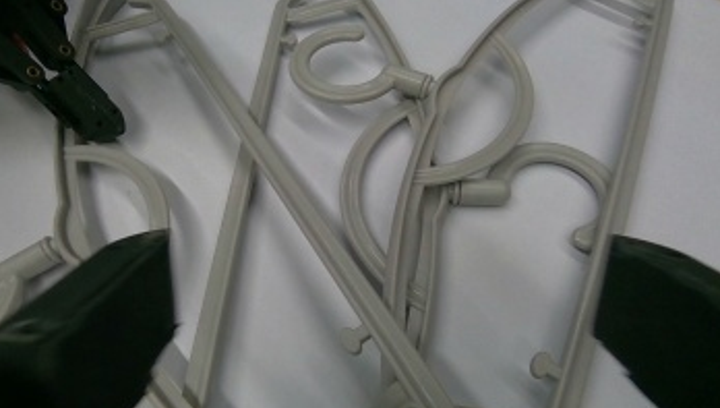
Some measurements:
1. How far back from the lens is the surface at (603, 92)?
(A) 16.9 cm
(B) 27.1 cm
(B) 27.1 cm
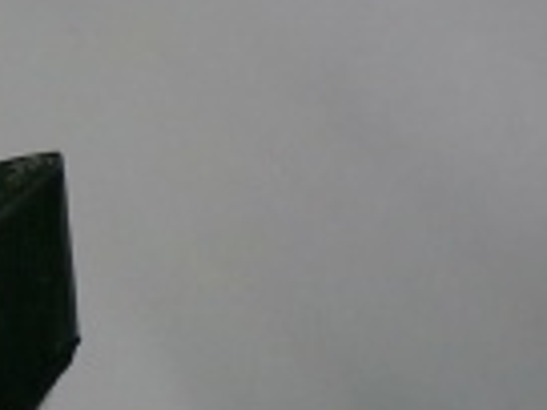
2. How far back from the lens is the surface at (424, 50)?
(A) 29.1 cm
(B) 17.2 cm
(A) 29.1 cm
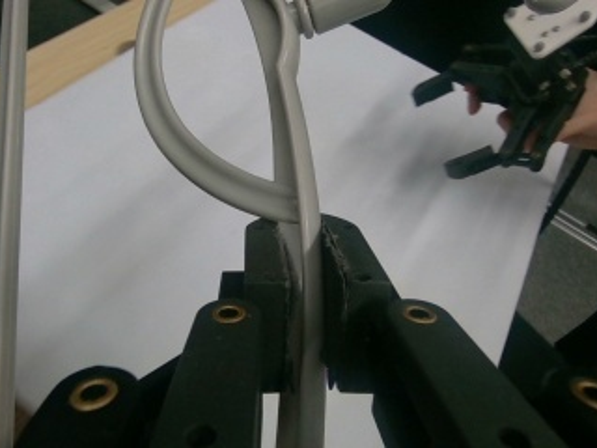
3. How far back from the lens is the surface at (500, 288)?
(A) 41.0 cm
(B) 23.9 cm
(A) 41.0 cm
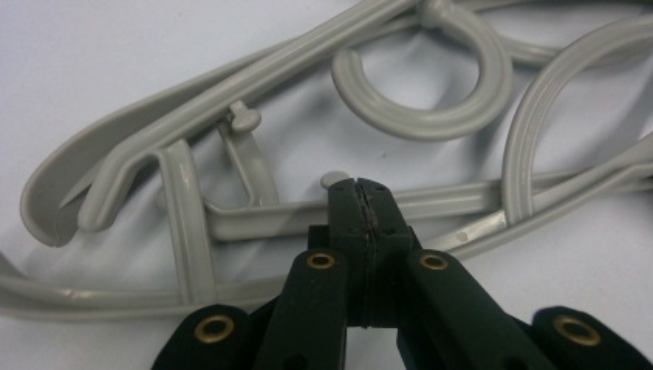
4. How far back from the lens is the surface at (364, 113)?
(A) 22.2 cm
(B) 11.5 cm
(B) 11.5 cm
